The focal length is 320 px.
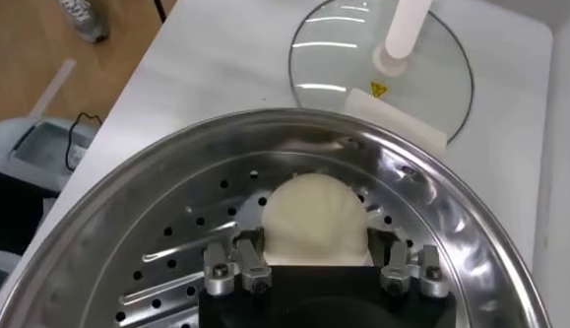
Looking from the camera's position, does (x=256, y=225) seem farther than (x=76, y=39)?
No

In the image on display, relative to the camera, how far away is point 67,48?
4.301 feet

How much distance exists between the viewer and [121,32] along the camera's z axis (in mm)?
1343

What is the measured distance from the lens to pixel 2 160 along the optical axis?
2.961 feet

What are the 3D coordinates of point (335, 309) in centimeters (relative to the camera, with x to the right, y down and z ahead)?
(2.1, 6.0, 13.3)

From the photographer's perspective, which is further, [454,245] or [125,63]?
[125,63]

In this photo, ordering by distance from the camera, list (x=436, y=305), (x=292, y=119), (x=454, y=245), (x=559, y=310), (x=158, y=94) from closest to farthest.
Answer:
(x=436, y=305) → (x=292, y=119) → (x=454, y=245) → (x=559, y=310) → (x=158, y=94)

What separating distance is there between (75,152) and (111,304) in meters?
0.941

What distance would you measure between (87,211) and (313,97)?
1.104 ft

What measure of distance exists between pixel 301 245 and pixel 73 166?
1.004 m

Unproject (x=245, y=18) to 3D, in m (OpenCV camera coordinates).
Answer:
(-0.060, -0.226, 0.498)

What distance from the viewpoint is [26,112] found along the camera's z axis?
122.2 centimetres

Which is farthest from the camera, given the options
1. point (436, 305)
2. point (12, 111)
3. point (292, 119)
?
point (12, 111)

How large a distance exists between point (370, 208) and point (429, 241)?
0.169 ft

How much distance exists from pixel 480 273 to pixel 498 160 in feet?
1.005

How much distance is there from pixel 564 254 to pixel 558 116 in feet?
0.655

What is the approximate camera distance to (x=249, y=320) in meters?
0.131

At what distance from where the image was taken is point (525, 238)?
0.408m

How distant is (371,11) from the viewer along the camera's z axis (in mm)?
509

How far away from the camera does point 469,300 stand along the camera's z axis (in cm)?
22.4

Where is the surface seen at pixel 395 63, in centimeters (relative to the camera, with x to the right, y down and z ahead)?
(14.6, -13.3, 41.7)

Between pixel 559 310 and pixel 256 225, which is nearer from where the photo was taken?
pixel 256 225

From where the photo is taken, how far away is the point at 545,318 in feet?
0.555
